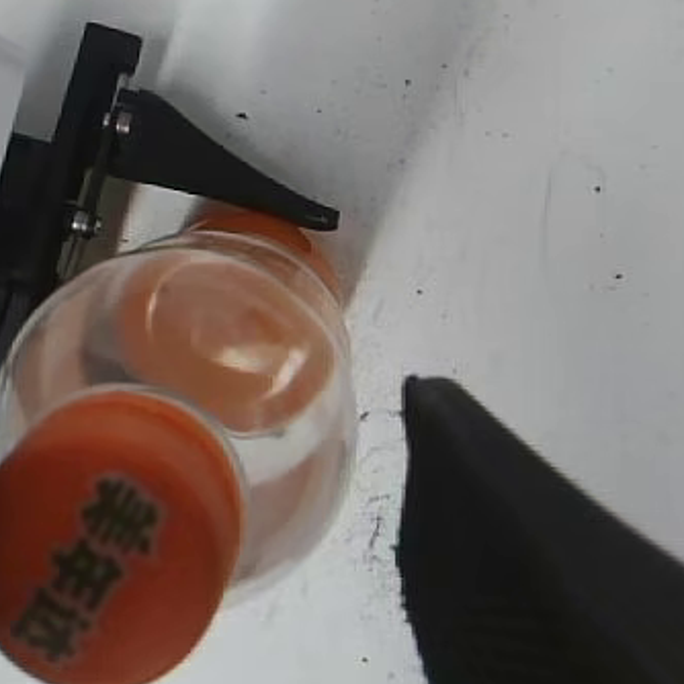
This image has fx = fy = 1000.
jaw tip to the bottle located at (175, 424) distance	0.9 cm
